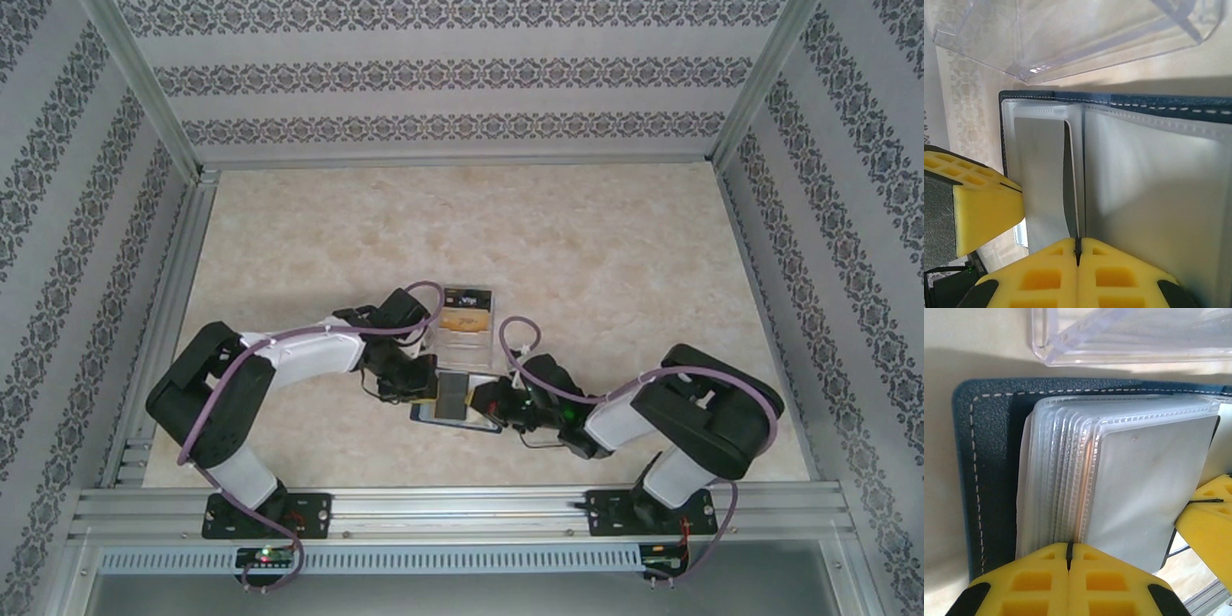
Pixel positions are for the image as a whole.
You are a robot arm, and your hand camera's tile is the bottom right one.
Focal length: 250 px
depth margin the surface at <1209, 380> over the surface at <946, 591> = 2.1cm
the surface at <1217, 350> minus the surface at <951, 541> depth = 2.2cm
closer one (the surface at <970, 350>, the surface at <1141, 447>) = The surface at <970, 350>
the card holder at <990, 469> depth value = 7.1cm
depth of the surface at <1050, 512> = 8.1cm
the surface at <951, 541> ↔ the card holder at <990, 469> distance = 2.8cm
